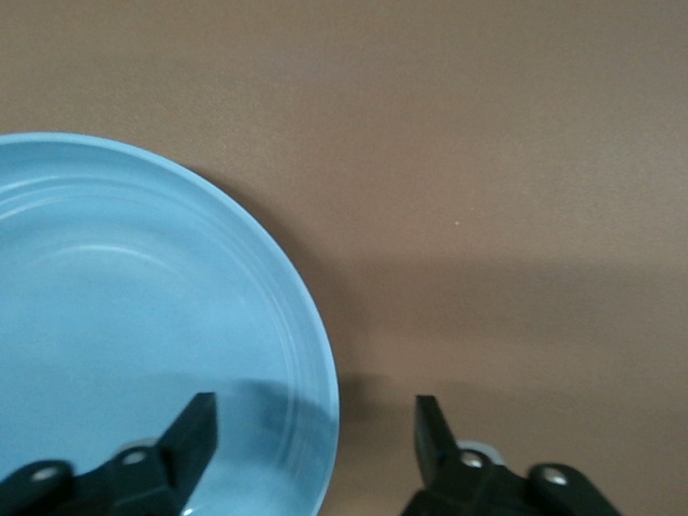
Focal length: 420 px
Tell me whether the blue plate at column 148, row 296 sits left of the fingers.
yep
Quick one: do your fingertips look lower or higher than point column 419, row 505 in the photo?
higher
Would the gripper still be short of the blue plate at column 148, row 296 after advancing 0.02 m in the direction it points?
nope
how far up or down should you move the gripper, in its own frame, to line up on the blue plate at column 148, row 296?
up by 0.044 m
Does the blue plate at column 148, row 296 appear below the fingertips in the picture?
nope
